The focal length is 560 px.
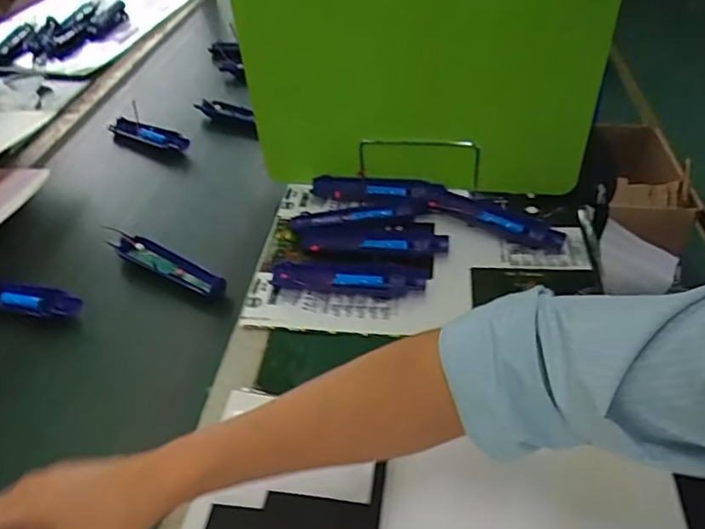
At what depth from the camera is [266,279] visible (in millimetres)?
619

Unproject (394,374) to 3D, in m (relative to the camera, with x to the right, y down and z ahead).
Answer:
(0.028, 0.073, 0.366)

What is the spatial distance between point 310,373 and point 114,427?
0.251 metres

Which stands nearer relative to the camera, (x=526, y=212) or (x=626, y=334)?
(x=626, y=334)

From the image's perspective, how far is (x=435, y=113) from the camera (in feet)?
2.093

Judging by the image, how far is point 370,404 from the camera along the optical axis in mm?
362

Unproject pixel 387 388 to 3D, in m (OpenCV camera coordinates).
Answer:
(0.023, 0.082, 0.364)

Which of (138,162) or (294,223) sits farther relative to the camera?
(138,162)

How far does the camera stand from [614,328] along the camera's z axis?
0.306 m

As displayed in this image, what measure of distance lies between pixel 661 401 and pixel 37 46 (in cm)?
135.6

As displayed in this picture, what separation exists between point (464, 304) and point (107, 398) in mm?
409

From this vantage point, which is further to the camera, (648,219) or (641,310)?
(648,219)

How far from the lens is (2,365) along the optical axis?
1.881 feet

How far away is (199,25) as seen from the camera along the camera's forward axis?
4.304ft

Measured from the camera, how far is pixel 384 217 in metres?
0.691

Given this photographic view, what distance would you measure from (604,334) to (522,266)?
13.01 inches

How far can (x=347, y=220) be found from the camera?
68.9 centimetres

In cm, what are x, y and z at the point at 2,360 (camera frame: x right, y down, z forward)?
(-36.5, 10.0, 57.3)

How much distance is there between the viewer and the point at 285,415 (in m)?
0.354

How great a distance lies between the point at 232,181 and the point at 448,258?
17.44 inches

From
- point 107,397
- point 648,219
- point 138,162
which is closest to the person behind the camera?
point 107,397

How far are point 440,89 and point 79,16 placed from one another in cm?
111.6

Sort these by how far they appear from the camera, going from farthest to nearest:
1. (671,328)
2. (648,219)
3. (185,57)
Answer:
(648,219) → (185,57) → (671,328)
